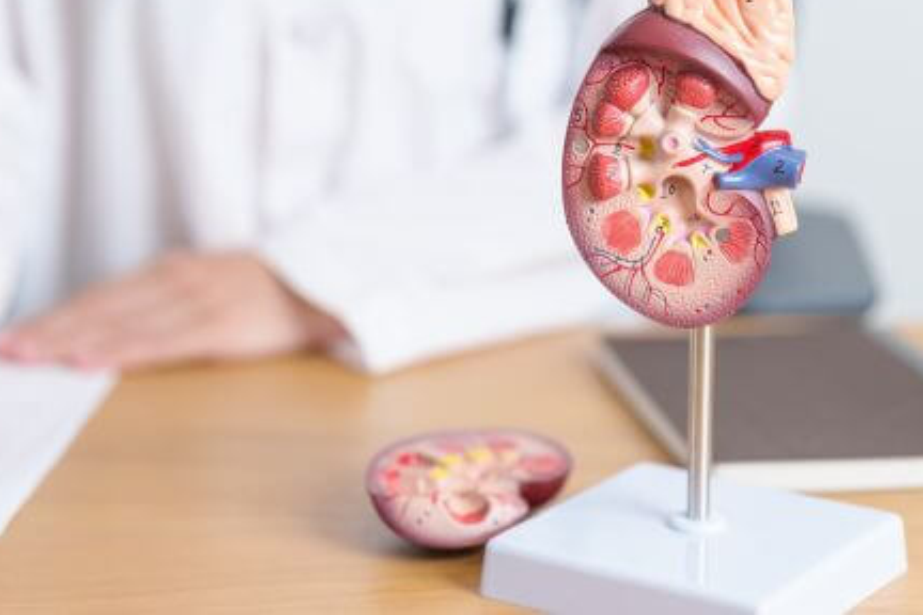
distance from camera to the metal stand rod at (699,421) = 0.947 m
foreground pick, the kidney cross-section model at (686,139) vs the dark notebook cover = the kidney cross-section model
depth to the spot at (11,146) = 1.374 m
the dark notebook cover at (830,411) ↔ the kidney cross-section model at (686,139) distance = 0.227 m
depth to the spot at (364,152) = 1.432 m
